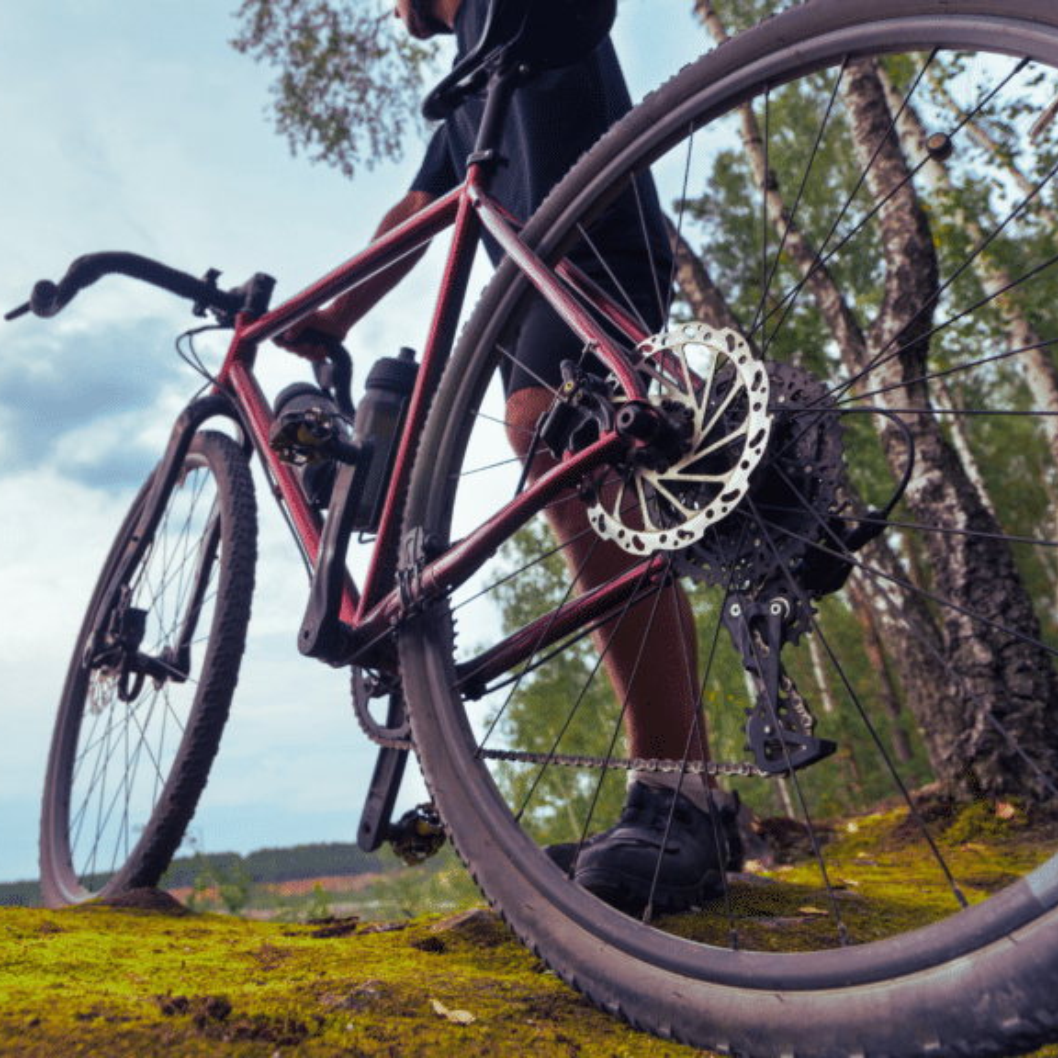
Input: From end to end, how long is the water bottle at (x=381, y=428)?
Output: roughly 17.7 centimetres
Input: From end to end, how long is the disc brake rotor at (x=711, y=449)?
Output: roughly 15.6 centimetres
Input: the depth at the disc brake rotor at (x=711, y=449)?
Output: roughly 67.3 centimetres
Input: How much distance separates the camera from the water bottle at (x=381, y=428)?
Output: roughly 102.2 centimetres
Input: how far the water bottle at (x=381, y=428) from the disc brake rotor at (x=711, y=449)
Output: roughly 43.1 centimetres
